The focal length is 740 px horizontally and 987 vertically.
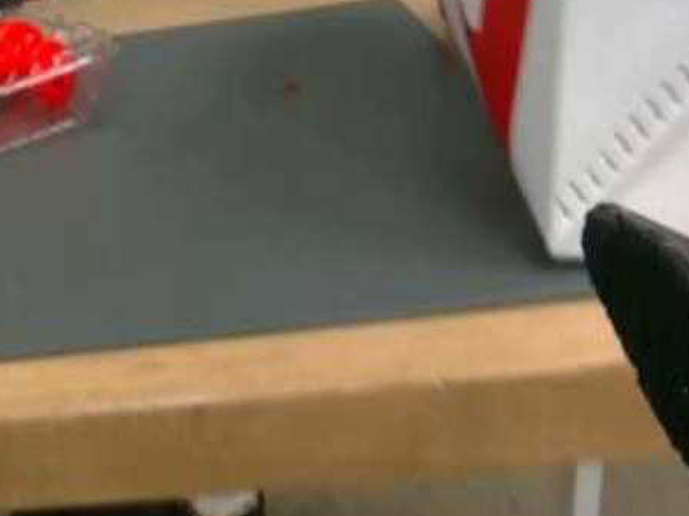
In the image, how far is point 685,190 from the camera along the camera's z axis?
8.38 inches

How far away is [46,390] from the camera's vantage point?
19.0 centimetres

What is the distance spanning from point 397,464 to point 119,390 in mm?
71

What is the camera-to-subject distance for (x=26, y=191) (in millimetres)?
304

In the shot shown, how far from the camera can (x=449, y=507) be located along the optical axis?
55.20 inches

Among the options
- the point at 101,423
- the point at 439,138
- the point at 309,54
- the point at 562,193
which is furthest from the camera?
the point at 309,54

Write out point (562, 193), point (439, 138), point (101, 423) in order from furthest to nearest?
point (439, 138), point (562, 193), point (101, 423)

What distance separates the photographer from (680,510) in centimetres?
141.1

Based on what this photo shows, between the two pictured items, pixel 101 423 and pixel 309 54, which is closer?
pixel 101 423

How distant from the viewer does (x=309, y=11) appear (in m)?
0.57

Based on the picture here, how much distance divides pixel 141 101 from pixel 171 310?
0.682 ft

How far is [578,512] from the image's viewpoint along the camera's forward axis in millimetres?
1016

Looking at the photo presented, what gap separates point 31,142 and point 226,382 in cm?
21.8

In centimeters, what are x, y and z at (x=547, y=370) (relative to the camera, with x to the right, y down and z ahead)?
(4.6, 1.9, 18.6)

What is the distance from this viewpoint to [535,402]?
7.38 inches

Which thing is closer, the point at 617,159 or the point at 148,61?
the point at 617,159

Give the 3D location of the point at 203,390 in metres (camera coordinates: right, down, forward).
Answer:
(-0.036, 0.025, 0.187)

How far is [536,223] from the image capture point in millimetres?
229

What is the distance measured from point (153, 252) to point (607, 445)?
0.14 metres

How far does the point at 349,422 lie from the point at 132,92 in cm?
28.5

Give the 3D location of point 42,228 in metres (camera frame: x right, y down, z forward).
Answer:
(-0.116, -0.008, 0.271)

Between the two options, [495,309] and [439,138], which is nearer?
[495,309]

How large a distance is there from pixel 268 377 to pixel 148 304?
0.05 metres
